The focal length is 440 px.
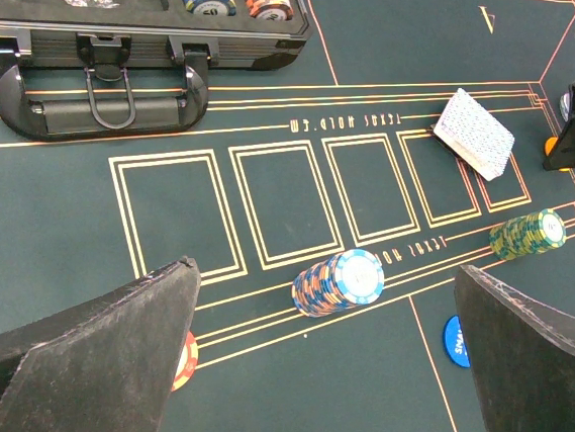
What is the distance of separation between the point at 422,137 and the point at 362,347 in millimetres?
238

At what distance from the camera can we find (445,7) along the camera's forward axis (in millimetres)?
554

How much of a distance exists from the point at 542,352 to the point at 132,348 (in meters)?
0.093

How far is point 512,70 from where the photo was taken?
570 millimetres

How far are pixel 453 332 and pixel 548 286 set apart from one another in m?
0.161

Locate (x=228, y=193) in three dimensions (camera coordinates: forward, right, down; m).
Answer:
(0.364, -0.046, -0.018)

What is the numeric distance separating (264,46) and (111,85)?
0.123m

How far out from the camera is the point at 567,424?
7.1cm

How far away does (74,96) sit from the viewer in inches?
12.97

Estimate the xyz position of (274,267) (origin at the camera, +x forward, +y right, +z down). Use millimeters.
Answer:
(357, -10, 42)

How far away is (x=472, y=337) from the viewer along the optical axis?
0.414 ft

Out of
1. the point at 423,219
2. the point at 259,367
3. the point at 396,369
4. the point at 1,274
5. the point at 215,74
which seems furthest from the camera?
the point at 423,219

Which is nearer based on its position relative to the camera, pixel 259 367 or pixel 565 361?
pixel 565 361

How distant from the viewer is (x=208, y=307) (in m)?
0.330

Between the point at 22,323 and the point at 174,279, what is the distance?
0.203 metres

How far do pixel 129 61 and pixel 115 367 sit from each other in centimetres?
29.5

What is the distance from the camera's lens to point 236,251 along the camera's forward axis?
13.80 inches

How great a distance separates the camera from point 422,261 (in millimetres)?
413

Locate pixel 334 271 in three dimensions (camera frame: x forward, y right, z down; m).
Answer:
(0.303, 0.034, 0.039)

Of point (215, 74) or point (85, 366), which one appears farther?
point (215, 74)

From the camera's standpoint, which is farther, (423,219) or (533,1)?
(533,1)

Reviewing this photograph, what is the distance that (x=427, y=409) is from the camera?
1.200 feet

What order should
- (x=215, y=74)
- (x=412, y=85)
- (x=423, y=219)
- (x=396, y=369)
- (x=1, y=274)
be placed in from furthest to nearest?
(x=412, y=85)
(x=423, y=219)
(x=215, y=74)
(x=396, y=369)
(x=1, y=274)
